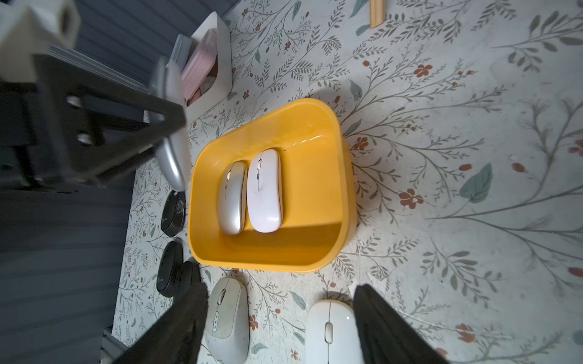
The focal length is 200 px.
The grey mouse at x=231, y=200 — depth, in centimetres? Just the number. 32.1
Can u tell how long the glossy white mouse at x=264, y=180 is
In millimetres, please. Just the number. 109
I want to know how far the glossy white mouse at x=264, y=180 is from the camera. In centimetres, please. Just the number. 28.7
